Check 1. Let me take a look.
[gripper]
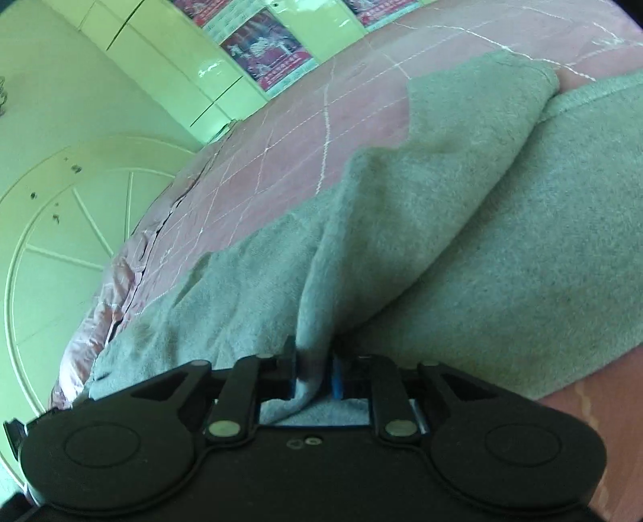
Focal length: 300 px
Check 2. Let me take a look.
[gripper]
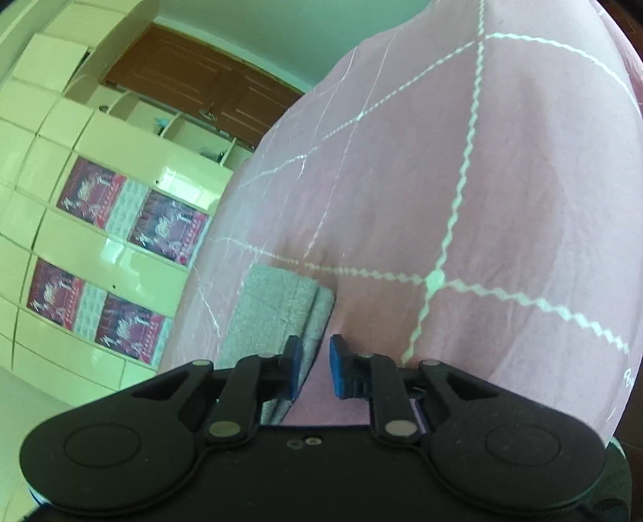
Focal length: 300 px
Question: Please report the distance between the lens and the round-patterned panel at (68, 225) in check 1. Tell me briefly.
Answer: 94.0 cm from the camera.

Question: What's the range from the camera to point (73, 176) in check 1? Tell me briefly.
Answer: About 100.2 cm.

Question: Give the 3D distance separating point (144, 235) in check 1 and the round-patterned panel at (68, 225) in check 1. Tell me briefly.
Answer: Around 48.3 cm.

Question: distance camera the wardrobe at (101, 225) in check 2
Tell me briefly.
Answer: Close to 161.8 cm.

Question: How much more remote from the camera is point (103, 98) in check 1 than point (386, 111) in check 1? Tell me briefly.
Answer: I'd say 91.2 cm.

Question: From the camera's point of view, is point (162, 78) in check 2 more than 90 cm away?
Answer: Yep

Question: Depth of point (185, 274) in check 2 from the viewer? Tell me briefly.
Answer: It's about 191.3 cm away.

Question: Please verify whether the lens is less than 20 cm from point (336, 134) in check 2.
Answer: Nope

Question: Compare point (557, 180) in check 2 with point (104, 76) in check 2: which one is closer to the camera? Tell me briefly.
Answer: Point (557, 180) in check 2 is nearer the lens.

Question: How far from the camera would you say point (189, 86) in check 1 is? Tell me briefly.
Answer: Roughly 160.3 cm.

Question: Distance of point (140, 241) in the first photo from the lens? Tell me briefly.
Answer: Roughly 86.7 cm from the viewpoint.

